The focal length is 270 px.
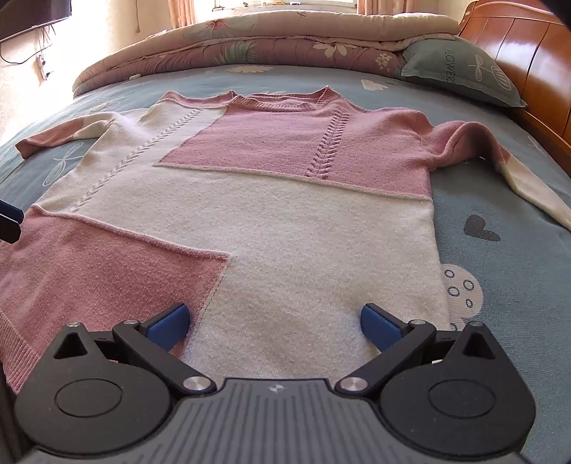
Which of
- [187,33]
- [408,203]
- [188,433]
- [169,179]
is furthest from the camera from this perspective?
[187,33]

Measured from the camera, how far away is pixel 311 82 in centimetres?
53.3

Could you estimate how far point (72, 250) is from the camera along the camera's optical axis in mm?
178

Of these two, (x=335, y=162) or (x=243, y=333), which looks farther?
(x=335, y=162)

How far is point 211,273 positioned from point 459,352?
13.9cm

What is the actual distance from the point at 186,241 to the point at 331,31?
924 millimetres

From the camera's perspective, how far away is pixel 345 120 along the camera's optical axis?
1.102 ft

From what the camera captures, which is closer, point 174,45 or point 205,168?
point 205,168

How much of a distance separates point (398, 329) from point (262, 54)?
0.99 m

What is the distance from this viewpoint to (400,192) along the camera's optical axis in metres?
0.21

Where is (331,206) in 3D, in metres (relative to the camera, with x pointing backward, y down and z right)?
(-0.205, -0.030, 0.043)

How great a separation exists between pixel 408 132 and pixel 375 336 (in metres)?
0.29

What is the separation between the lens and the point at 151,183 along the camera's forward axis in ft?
0.77

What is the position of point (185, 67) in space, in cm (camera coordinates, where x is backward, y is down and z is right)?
(-84.9, -71.3, -36.9)

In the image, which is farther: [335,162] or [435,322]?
[335,162]

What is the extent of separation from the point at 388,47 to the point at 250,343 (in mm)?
1000

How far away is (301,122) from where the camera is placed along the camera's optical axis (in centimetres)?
33.1

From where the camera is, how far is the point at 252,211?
0.667 feet

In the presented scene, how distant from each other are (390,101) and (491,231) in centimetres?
38.7

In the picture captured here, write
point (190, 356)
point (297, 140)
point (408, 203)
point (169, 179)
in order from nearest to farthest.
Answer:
1. point (190, 356)
2. point (408, 203)
3. point (169, 179)
4. point (297, 140)

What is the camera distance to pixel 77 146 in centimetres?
35.4

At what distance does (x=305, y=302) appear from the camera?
148 millimetres

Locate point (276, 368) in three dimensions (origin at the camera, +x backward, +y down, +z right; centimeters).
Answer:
(-12.2, 6.1, -0.1)
